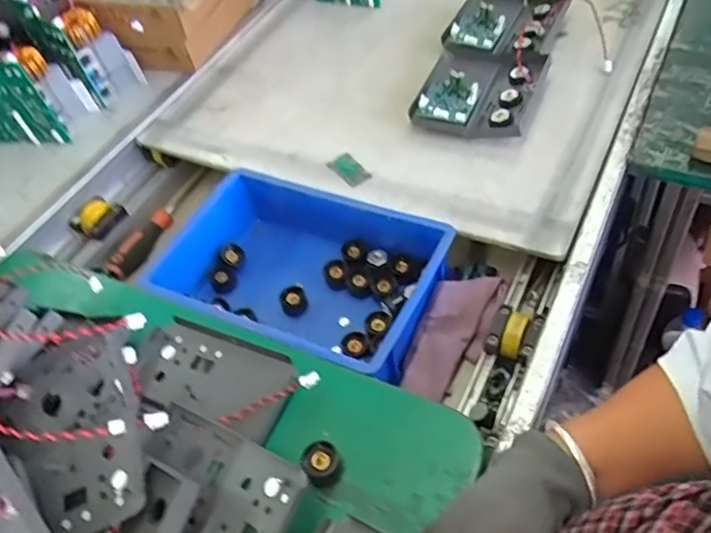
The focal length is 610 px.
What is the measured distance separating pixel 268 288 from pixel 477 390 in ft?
0.946

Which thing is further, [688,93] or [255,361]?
[688,93]

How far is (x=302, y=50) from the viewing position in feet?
3.078

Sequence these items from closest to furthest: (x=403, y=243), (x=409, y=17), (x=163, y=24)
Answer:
(x=403, y=243), (x=163, y=24), (x=409, y=17)

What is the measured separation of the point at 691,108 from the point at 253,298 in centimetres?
57.1

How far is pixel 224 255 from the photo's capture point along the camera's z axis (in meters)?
0.758

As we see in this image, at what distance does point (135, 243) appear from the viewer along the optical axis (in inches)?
31.40

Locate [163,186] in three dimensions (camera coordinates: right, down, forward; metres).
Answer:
(-0.261, -0.110, 0.857)

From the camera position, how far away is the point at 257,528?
444 millimetres

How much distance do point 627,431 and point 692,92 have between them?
53.8cm

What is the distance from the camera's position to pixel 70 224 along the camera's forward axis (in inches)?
31.98

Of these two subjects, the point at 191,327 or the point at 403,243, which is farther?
the point at 403,243

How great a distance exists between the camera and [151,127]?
860mm

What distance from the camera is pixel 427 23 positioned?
96.4 cm

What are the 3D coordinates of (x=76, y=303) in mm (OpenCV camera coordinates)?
(-281, 37, 640)

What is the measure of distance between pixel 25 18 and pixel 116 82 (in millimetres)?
130

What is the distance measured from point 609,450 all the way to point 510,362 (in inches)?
9.27

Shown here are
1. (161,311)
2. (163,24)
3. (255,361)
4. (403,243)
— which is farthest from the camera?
(163,24)

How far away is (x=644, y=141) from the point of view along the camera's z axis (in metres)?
0.697

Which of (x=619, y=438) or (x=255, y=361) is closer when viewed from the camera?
(x=619, y=438)

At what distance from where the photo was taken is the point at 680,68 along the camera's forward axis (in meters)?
0.758

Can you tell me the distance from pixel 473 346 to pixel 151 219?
18.13 inches

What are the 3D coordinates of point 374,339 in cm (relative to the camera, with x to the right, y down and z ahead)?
(2.1, 7.9, 66.5)
